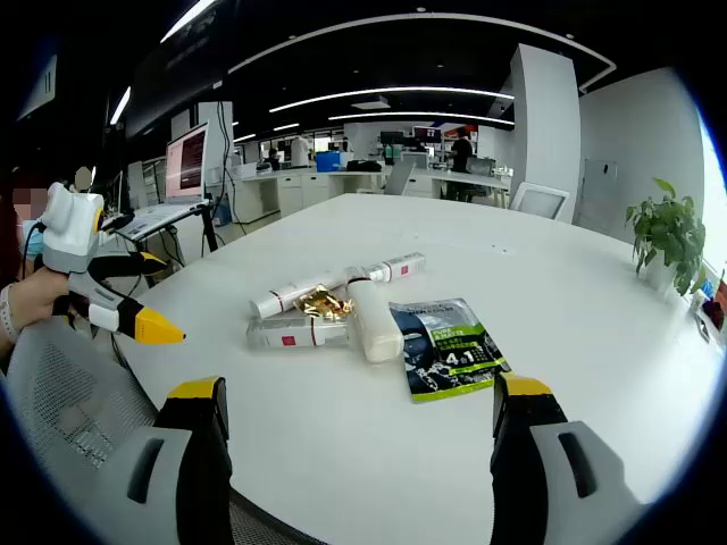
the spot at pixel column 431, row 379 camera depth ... 220 millimeters.
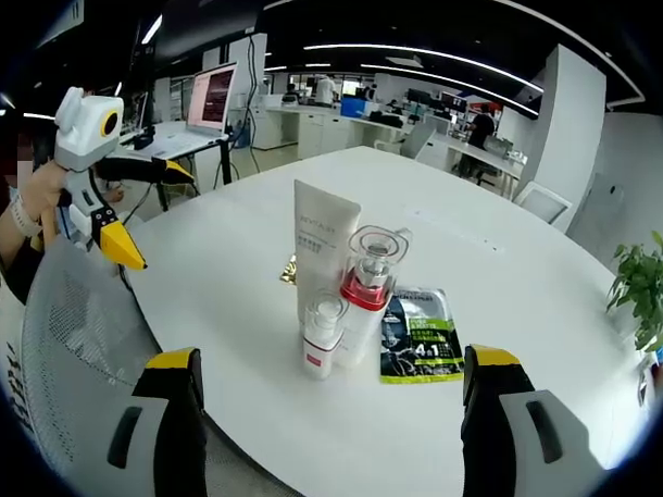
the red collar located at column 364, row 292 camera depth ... 166 millimeters.
